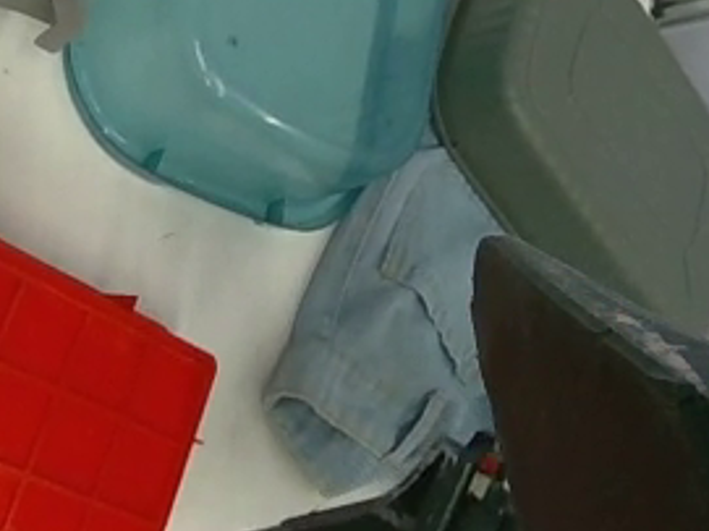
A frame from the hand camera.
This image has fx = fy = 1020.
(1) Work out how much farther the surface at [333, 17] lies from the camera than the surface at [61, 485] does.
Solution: 13.8 cm
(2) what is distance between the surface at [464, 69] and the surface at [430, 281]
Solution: 15.5 cm
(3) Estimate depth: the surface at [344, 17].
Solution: 61.5 cm
